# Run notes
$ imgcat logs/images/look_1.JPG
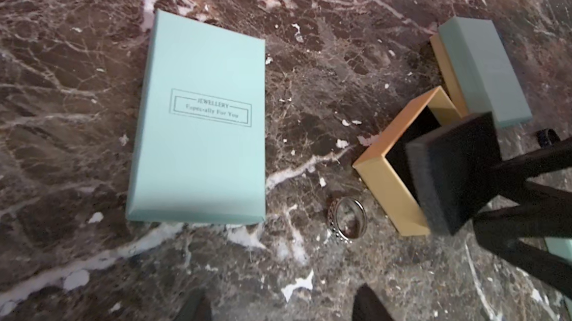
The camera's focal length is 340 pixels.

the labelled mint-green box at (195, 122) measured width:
51 millimetres
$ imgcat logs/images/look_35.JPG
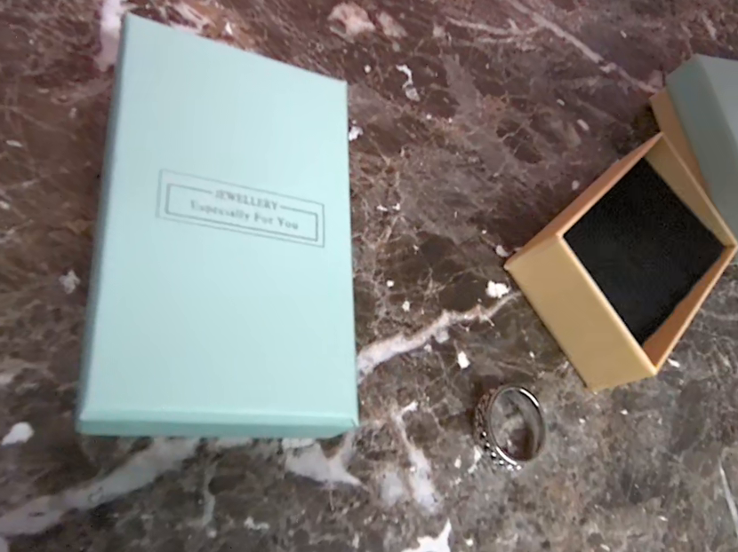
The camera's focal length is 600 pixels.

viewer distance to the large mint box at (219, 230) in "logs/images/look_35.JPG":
120 millimetres
